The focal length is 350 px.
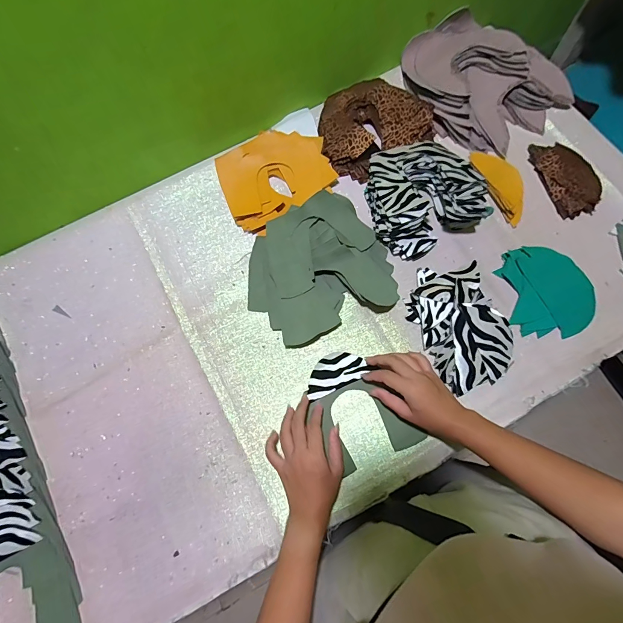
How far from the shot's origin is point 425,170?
22.27 inches

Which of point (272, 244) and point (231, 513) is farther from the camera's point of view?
point (272, 244)

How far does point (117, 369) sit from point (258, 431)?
9.29 inches

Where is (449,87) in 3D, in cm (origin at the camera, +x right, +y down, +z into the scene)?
(22.8, -36.9, 58.4)

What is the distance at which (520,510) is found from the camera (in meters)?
0.356

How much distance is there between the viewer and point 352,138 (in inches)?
23.58

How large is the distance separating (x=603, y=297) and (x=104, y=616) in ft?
2.615

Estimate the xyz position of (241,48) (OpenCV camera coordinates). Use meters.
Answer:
(-0.102, -0.383, 0.516)

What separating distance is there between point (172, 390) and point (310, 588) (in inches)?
12.05

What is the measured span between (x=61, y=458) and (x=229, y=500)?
0.798 ft

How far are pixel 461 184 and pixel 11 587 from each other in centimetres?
81.1

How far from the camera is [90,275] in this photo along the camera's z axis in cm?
58.5

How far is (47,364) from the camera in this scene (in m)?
0.538

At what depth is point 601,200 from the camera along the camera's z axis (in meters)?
0.560

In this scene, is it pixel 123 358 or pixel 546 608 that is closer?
pixel 546 608

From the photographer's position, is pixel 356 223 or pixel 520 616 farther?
pixel 356 223

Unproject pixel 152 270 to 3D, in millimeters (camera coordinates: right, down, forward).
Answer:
(-261, -67, 582)

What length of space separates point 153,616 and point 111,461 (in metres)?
0.194

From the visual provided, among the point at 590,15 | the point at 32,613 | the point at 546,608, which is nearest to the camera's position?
the point at 546,608

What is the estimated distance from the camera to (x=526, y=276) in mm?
526

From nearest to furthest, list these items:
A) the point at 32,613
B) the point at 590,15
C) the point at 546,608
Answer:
1. the point at 546,608
2. the point at 32,613
3. the point at 590,15

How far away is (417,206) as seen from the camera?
20.78 inches

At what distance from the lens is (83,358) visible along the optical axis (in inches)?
21.15
